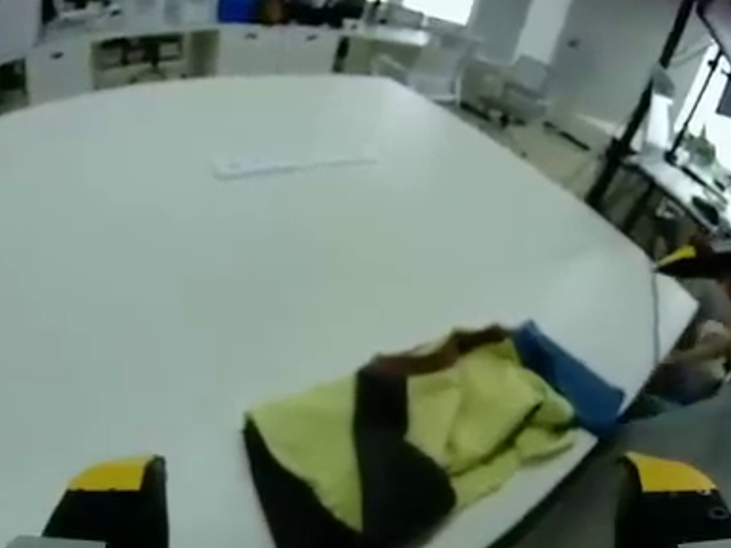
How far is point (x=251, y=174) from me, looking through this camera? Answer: 0.588 m.
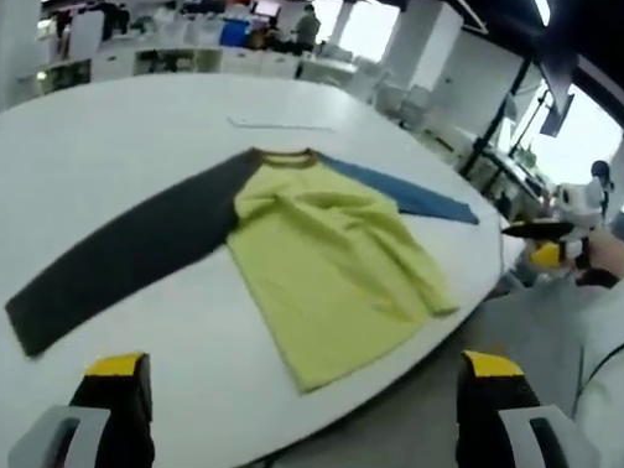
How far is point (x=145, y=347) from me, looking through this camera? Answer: 0.181 m.
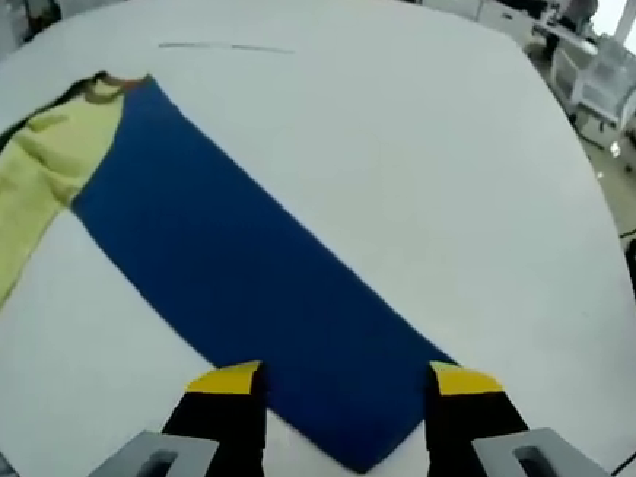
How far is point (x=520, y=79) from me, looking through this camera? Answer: 0.429 m.
